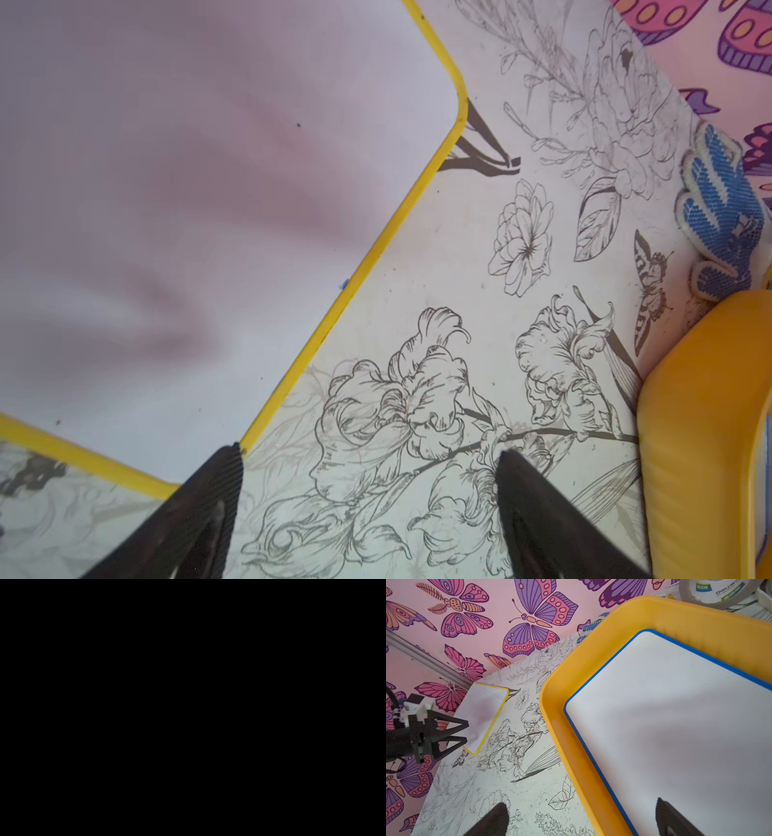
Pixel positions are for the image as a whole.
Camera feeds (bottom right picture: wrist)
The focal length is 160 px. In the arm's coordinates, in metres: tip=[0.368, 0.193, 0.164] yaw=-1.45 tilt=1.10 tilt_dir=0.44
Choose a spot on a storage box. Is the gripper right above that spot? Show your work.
Storage box: at (567, 741)
Where the gripper would land: (640, 819)
Error right in the picture: about -0.085 m
Error up in the picture: about 0.099 m
Picture right, in the arm's axes = (cos(yaw), sin(yaw)) = (cos(-1.45), sin(-1.45)) = (0.121, -0.993)
Picture up, in the arm's axes = (-sin(yaw), cos(yaw)) = (0.993, 0.121)
Move = error right * picture right + error up * picture up = -0.085 * (0.121, -0.993) + 0.099 * (0.993, 0.121) = (0.088, 0.096) m
New position = tip + move = (0.368, 0.193) + (0.088, 0.096) = (0.456, 0.289) m
Length of the move = sqrt(0.088^2 + 0.096^2) = 0.130 m
Lined up (within 0.02 m)? 0.130 >= 0.02, so no
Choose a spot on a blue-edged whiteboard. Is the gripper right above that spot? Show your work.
Blue-edged whiteboard: at (704, 741)
Where the gripper would land: (640, 819)
Error right in the picture: about 0.088 m
Error up in the picture: about 0.074 m
Picture right, in the arm's axes = (cos(yaw), sin(yaw)) = (cos(-1.45), sin(-1.45)) = (0.121, -0.993)
Picture up, in the arm's axes = (-sin(yaw), cos(yaw)) = (0.993, 0.121)
Move = error right * picture right + error up * picture up = 0.088 * (0.121, -0.993) + 0.074 * (0.993, 0.121) = (0.084, -0.078) m
New position = tip + move = (0.368, 0.193) + (0.084, -0.078) = (0.452, 0.115) m
Length of the move = sqrt(0.084^2 + (-0.078)^2) = 0.115 m
Lined up (within 0.02 m)? 0.115 >= 0.02, so no
